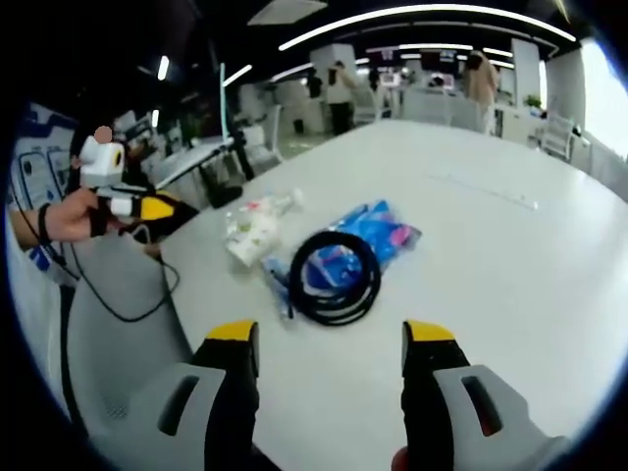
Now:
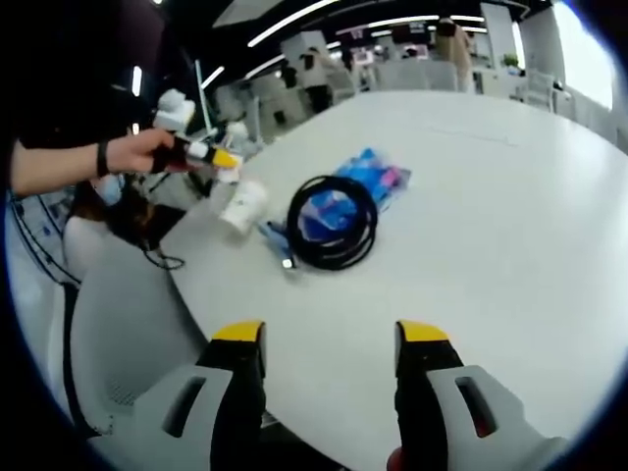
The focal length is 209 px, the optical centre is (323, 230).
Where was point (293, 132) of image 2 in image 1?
[306, 155]
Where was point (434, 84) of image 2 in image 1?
[455, 118]
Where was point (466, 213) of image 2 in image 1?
[467, 283]
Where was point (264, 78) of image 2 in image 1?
[290, 84]
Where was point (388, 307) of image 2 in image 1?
[374, 370]
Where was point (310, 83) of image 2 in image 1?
[331, 100]
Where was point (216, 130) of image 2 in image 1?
[231, 139]
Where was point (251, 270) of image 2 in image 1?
[250, 306]
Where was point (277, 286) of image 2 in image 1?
[274, 329]
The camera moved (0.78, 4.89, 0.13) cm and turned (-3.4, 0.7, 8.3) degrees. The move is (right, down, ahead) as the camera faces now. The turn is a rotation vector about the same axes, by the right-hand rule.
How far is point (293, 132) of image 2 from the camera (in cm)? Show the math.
Match in image 1: (306, 155)
Lens distortion: too large to triangulate
Estimated depth ≈ 67.8 cm
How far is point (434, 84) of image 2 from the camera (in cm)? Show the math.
Match in image 1: (455, 118)
Lens distortion: too large to triangulate
Estimated depth ≈ 76.7 cm
